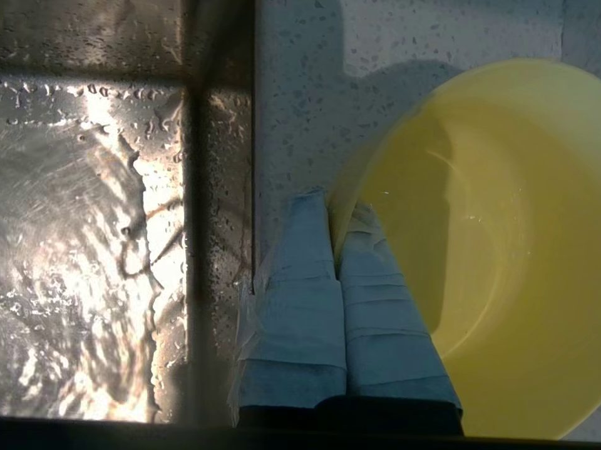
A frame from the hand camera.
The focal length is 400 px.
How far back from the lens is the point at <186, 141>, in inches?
Seen from the camera, the point at <186, 141> lies at a depth of 14.9 inches.
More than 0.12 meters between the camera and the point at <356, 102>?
Yep
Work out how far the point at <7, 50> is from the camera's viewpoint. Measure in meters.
From the lens, the point at <7, 50> is about 0.298 meters away.
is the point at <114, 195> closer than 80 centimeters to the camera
Yep
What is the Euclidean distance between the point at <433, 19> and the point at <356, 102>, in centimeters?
A string stretched from the point at <433, 19> to the point at <356, 102> would measure 5.8 centimeters.
